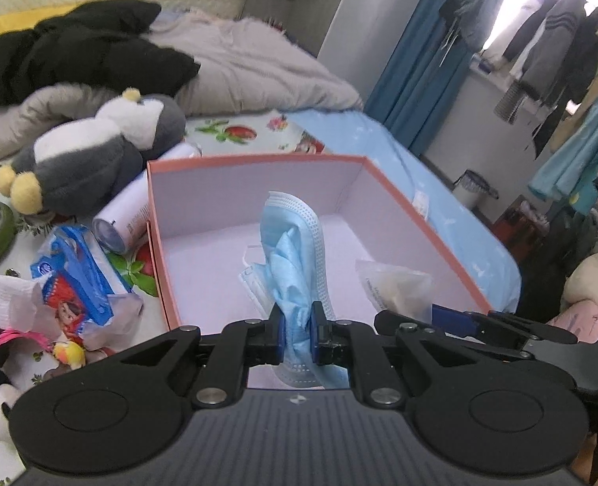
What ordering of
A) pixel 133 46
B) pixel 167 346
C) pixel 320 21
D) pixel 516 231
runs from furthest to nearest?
pixel 320 21 > pixel 516 231 > pixel 133 46 > pixel 167 346

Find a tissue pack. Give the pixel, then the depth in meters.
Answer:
(75, 276), 0.230 meters

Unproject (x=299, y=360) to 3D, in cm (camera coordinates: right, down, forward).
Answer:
(0.0, 5.6, 13.4)

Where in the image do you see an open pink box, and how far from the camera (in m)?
[257,159], 0.341 m

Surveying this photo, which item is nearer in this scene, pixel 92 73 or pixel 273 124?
pixel 92 73

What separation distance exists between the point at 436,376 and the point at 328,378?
0.259 feet

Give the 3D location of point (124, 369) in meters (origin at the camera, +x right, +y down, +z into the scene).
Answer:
(-0.045, 0.033, 0.061)

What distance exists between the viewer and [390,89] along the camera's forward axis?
2.11 metres

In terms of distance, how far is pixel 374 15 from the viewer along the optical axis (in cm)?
154.0

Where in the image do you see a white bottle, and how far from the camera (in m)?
(127, 221), 0.300 m

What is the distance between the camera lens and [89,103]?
39.6cm

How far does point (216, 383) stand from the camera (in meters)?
0.06

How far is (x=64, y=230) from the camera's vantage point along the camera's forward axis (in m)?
0.25

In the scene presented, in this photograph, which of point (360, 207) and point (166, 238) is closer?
point (166, 238)

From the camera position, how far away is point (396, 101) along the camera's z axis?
7.011 ft

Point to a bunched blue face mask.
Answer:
(296,236)

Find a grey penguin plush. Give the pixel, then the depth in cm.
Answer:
[99, 150], 29.3 cm

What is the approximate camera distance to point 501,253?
63.3 cm

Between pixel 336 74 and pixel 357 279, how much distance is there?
1.92 metres

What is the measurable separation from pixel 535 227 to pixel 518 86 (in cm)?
75.4

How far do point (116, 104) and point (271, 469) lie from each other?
0.47 meters

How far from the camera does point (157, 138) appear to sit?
379 mm
